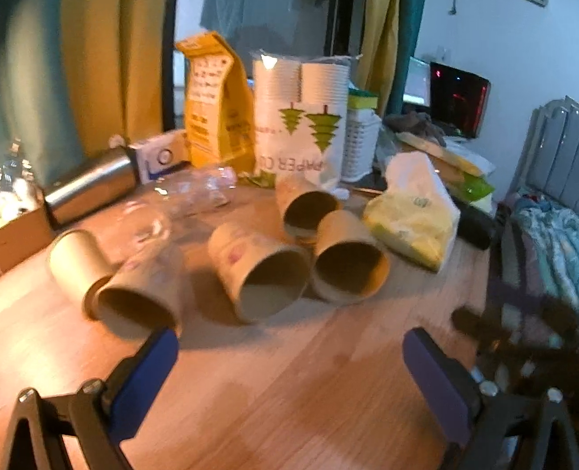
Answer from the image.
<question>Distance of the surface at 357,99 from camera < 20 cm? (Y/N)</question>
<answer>N.</answer>
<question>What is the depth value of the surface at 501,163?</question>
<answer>160.0 cm.</answer>
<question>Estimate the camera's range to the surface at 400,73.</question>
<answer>95.8 cm.</answer>
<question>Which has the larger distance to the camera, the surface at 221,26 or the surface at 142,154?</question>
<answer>The surface at 221,26.</answer>
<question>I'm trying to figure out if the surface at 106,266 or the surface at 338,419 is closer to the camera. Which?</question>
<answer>The surface at 338,419.</answer>
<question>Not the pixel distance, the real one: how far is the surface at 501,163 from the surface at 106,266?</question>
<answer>236.3 cm.</answer>
